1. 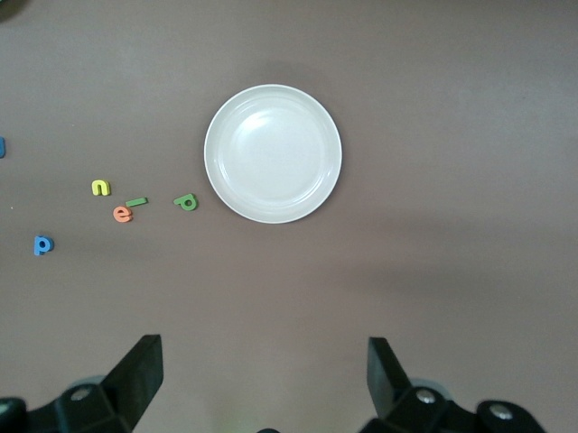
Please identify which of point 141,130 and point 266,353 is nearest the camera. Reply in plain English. Point 141,130, I think.
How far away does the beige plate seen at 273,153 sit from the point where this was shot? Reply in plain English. It's roughly 52.3 cm from the lens.
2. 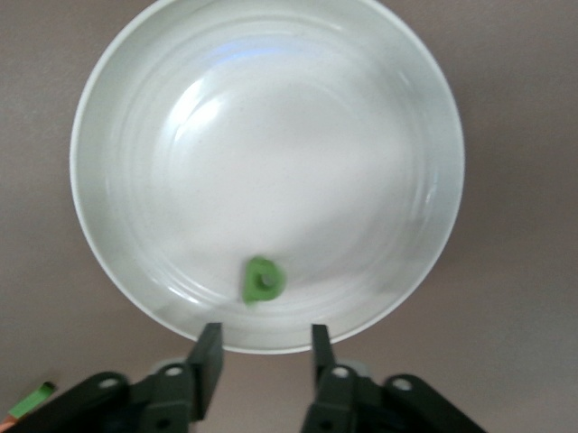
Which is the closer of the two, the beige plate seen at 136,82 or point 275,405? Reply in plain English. The beige plate seen at 136,82 is closest.
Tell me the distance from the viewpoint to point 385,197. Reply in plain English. Approximately 20.4 cm.
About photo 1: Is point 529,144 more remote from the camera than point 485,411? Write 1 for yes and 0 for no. 1
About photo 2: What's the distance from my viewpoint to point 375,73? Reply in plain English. About 17.5 cm.
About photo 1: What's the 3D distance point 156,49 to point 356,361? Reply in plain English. The distance is about 59.1 cm.
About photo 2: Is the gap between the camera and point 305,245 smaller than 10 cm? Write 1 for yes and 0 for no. 0
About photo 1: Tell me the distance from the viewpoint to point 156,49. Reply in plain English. 49.5 cm.
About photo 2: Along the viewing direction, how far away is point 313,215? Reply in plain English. I'd say 20.7 cm.
